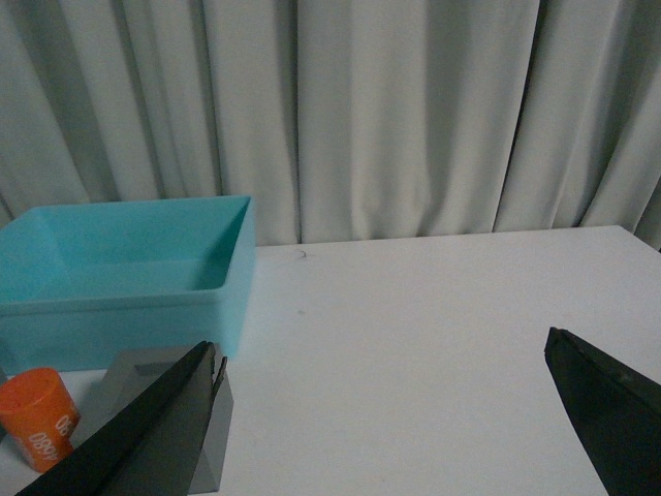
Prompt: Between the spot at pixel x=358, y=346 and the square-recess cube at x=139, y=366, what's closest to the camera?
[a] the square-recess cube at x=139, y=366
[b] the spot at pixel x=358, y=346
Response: a

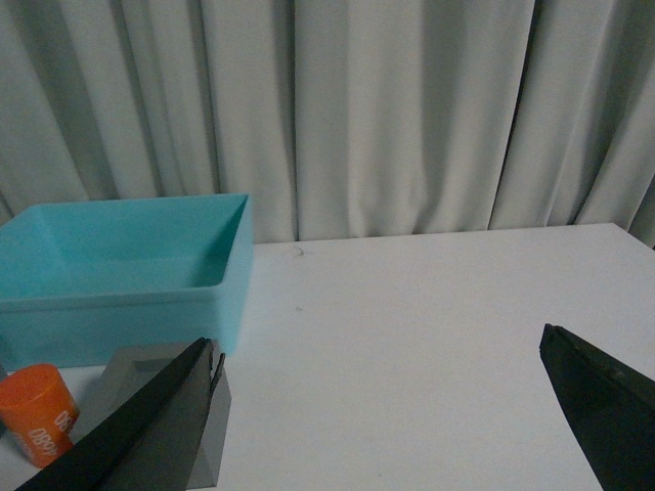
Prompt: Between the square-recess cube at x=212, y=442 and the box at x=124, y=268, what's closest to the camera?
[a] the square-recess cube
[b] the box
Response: a

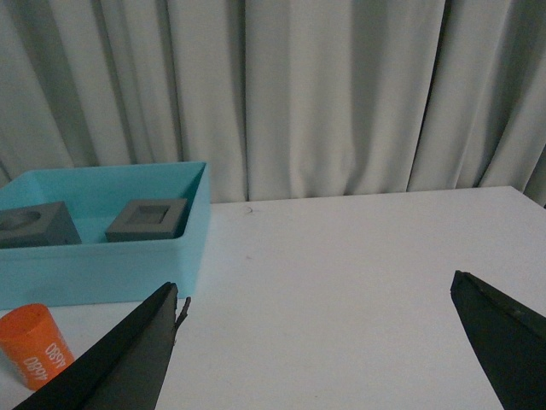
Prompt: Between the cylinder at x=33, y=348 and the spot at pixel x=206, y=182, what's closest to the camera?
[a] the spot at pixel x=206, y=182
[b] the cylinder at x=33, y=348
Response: b

